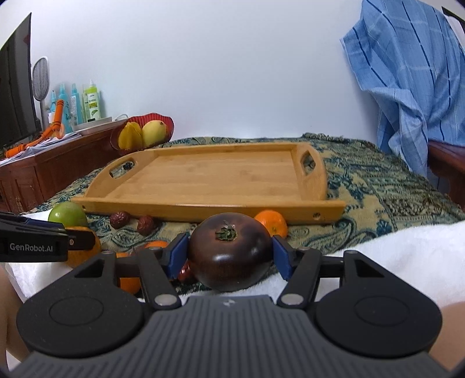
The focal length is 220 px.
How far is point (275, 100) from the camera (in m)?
0.744
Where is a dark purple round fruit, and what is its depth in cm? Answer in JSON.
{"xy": [230, 252], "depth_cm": 12.2}
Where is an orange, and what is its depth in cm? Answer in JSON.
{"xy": [272, 219], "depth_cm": 19.8}
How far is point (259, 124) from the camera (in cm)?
78.9
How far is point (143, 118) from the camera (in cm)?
74.2
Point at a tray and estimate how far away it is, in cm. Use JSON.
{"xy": [192, 183], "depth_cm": 33.2}
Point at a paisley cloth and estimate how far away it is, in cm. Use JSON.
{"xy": [386, 198], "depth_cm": 25.0}
